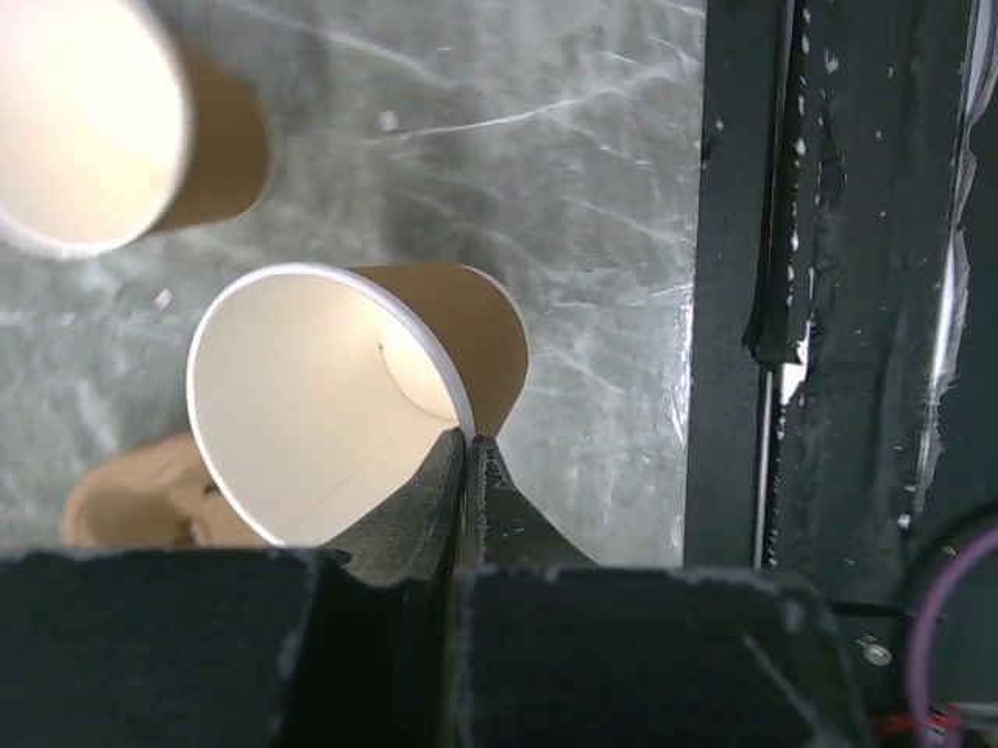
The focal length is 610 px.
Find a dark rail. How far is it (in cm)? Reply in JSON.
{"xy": [733, 310], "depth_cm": 27.2}
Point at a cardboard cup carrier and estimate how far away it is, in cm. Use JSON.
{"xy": [142, 490], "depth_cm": 27.6}
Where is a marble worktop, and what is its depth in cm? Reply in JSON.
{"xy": [593, 187], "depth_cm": 26.5}
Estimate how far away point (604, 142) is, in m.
0.26
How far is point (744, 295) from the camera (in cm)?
27.0
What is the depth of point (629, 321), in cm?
27.7
